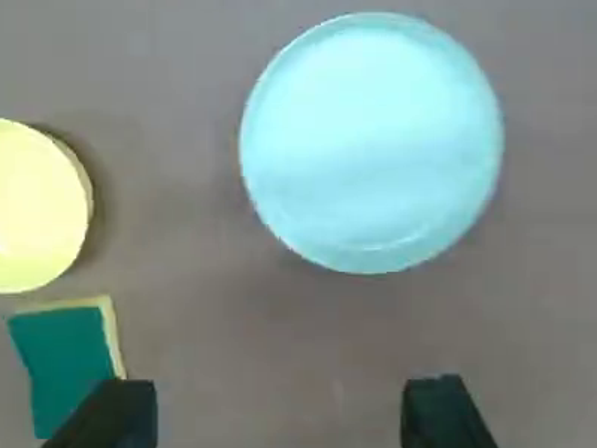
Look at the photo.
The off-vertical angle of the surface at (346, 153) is 89°.
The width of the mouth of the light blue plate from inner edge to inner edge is 0.175m.
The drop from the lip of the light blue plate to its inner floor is 0.016m.
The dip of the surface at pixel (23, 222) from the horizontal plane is 1°.
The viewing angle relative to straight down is 13°.
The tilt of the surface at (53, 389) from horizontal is 1°.
